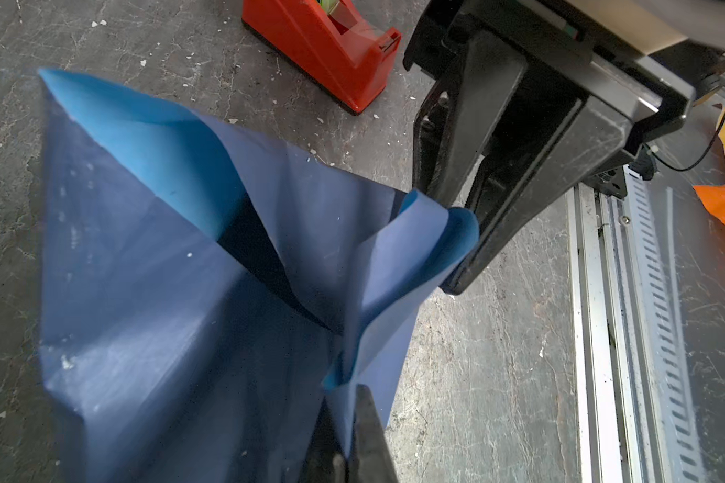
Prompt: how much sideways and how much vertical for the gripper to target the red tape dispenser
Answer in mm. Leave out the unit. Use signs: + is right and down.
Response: (-40, -98)

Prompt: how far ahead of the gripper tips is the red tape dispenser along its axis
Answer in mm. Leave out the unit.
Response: 293

